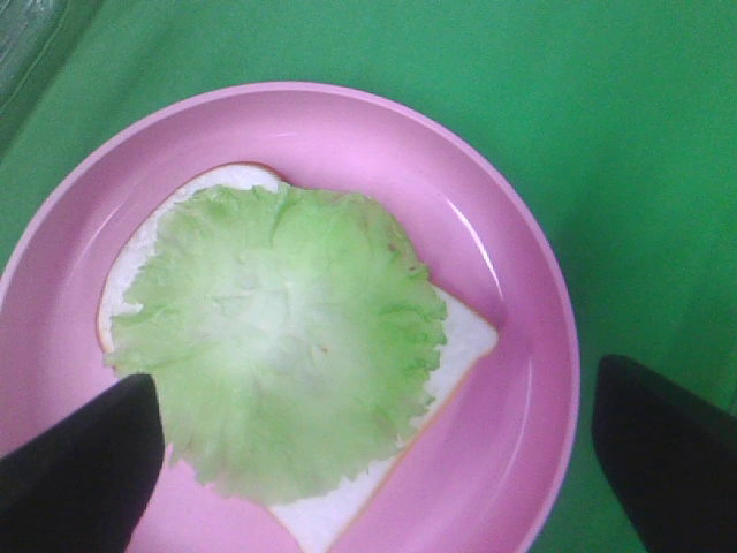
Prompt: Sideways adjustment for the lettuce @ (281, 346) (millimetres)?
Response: left: 31 millimetres

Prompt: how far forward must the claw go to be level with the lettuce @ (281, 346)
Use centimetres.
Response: 8.6 centimetres

